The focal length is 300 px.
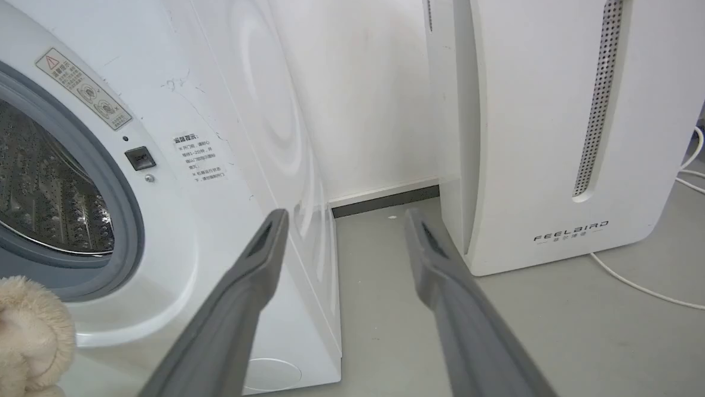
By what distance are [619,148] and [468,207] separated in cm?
24.9

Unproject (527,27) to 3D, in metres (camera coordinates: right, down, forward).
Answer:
(0.219, -0.215, 0.369)

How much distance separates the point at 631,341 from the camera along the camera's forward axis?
0.476 m

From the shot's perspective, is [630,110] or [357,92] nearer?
[630,110]

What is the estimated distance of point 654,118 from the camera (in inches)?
17.35

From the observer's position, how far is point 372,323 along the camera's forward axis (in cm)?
61.6

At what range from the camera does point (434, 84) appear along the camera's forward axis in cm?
56.5

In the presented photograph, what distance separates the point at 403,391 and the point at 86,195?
2.394 feet

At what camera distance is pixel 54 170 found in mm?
551

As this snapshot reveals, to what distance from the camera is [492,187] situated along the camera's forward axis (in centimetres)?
49.5

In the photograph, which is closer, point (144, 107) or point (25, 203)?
point (144, 107)

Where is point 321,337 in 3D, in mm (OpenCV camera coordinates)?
(-47, 208, 434)

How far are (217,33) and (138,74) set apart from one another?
10.5 centimetres

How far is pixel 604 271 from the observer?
1.935 ft

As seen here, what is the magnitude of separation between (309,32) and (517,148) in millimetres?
519

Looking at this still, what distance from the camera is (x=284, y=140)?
479 millimetres

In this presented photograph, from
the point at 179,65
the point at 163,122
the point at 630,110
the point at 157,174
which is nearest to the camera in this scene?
the point at 179,65
